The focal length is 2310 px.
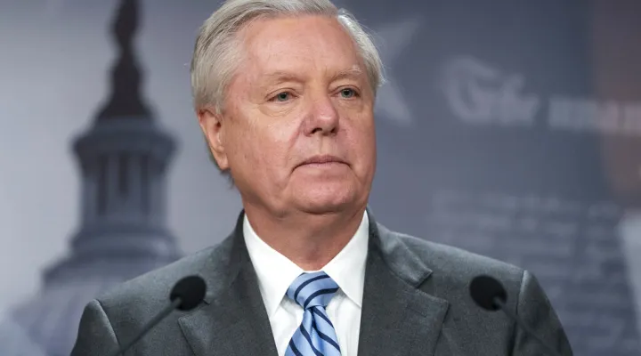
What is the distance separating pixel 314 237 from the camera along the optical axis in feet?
16.9

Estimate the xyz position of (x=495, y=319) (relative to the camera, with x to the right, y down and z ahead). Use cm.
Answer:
(38, 31, 499)

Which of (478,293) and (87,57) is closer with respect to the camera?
(478,293)

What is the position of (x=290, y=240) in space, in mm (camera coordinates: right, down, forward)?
(-67, 141, 5195)

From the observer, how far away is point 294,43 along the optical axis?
16.8 ft

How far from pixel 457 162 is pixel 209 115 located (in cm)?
231

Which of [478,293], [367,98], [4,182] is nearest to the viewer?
[478,293]

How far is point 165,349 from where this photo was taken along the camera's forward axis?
497 cm

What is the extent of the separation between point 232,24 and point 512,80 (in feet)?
8.34

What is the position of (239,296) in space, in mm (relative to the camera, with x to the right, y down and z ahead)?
(-181, 265, 5145)

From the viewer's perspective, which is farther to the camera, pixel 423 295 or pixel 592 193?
pixel 592 193

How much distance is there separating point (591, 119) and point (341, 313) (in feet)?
9.52

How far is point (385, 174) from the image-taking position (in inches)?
302

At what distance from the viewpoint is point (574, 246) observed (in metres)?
7.70

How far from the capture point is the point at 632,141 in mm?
7805

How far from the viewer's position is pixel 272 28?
206 inches

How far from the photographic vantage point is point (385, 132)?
7629mm

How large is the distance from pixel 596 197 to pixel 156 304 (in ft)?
9.39

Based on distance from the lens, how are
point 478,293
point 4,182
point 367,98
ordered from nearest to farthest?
point 478,293, point 367,98, point 4,182

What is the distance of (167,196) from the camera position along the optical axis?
7.41m

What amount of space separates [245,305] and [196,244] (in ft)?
7.67

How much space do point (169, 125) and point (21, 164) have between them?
494 millimetres

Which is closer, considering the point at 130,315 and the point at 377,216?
the point at 130,315
